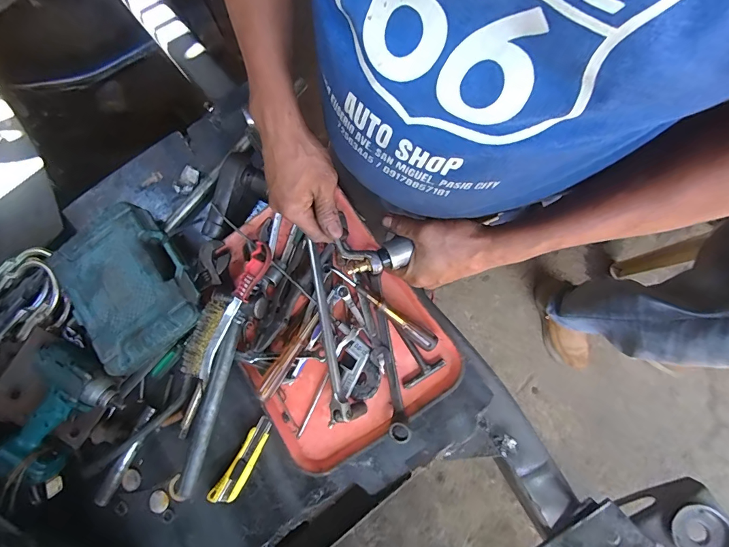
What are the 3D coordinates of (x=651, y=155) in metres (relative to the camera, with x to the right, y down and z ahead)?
(0.220, -0.091, 0.317)

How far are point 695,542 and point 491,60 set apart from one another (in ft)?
2.150

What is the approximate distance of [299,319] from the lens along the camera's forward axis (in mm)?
613

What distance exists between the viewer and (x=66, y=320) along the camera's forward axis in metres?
0.623

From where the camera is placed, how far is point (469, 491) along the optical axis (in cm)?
117.3

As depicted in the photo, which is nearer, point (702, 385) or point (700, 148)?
point (700, 148)

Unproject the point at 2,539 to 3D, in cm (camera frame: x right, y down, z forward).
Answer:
(-48.3, 35.5, 46.3)

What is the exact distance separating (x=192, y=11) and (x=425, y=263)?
3.931 ft

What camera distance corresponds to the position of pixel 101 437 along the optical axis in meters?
0.582

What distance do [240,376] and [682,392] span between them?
132.0cm

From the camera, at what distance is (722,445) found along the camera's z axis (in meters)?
1.174

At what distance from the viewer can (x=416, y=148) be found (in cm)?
29.1

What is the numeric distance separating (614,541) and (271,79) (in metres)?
0.669

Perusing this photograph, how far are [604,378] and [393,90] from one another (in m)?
1.285

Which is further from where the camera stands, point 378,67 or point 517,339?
point 517,339

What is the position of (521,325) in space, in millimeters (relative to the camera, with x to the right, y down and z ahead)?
(494, 168, 1270)

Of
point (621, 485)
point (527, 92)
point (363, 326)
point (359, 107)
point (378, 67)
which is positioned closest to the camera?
point (527, 92)

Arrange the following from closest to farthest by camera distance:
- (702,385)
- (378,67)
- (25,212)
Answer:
(378,67) < (25,212) < (702,385)

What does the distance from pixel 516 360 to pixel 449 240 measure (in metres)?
0.986

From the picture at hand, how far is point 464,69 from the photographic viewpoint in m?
0.239

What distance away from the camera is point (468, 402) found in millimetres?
562

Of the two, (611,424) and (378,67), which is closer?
(378,67)

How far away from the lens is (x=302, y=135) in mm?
367
